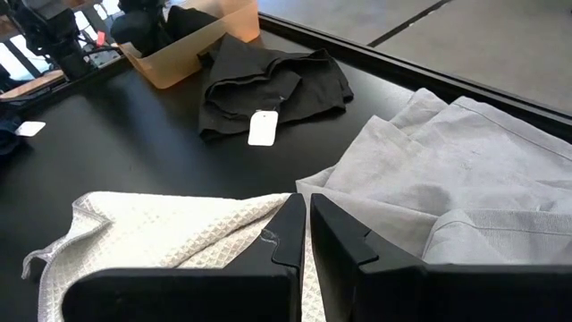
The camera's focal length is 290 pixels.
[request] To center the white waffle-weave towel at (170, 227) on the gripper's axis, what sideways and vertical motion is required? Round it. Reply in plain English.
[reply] Roughly 13 cm to the left and 12 cm down.
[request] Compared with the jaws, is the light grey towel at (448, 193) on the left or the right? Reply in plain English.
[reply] Looks like right.
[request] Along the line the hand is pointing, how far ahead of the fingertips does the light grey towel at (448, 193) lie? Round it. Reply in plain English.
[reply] Looks like 12 cm.
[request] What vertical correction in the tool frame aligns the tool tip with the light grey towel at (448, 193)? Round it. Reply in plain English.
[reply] The gripper's vertical error to the light grey towel at (448, 193), expressed in its own frame, is 5 cm down.
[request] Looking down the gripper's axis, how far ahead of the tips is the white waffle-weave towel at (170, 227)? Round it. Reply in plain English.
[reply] 16 cm more.
